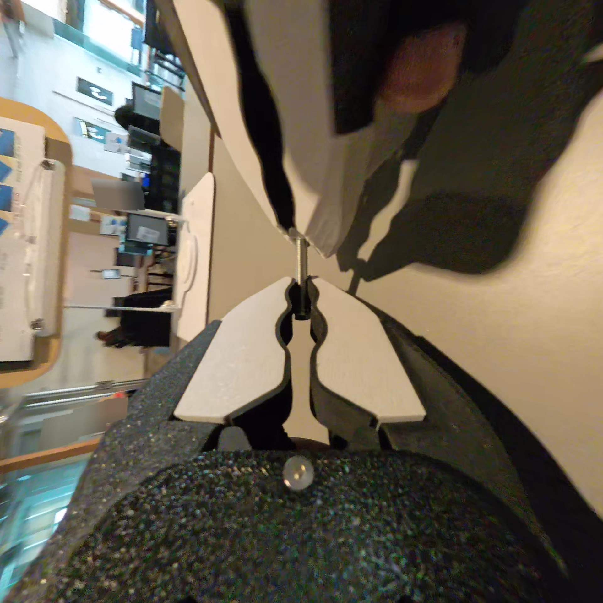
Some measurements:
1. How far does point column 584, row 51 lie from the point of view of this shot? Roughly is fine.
About 8 centimeters.
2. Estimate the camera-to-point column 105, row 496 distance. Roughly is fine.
About 5 centimeters.
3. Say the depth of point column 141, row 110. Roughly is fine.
About 199 centimeters.
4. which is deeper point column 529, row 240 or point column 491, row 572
Point column 529, row 240.
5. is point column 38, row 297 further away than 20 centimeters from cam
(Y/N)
Y.
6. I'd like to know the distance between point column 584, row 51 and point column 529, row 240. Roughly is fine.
About 6 centimeters.
